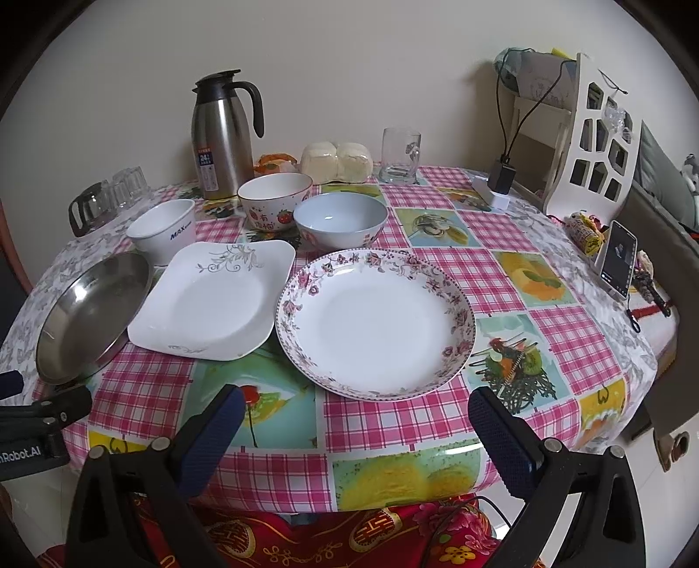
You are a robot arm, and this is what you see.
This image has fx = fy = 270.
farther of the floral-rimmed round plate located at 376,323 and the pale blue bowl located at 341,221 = The pale blue bowl.
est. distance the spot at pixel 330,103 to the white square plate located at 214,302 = 58.1 centimetres.
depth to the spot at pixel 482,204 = 48.1 centimetres.
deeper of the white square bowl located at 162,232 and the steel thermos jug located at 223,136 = The steel thermos jug.
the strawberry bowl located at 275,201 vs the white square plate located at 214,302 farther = The strawberry bowl.
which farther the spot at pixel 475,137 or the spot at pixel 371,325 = The spot at pixel 475,137.
